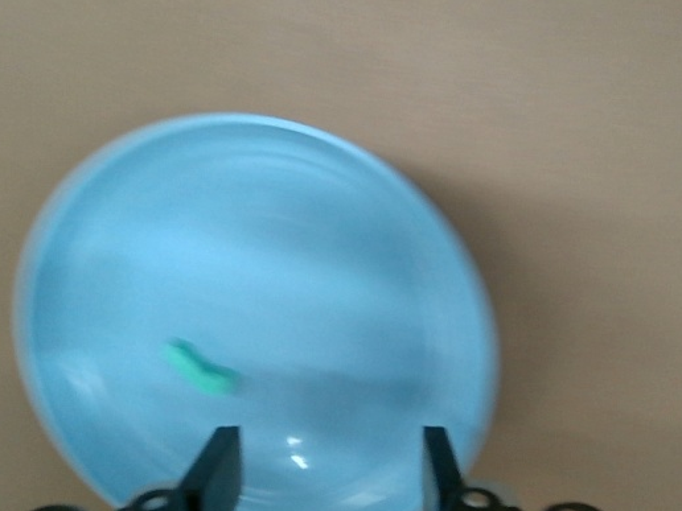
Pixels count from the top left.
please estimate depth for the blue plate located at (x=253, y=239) 21.6 centimeters
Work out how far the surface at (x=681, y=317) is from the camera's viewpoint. 20.9 centimeters
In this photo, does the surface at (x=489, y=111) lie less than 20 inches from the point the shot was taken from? yes
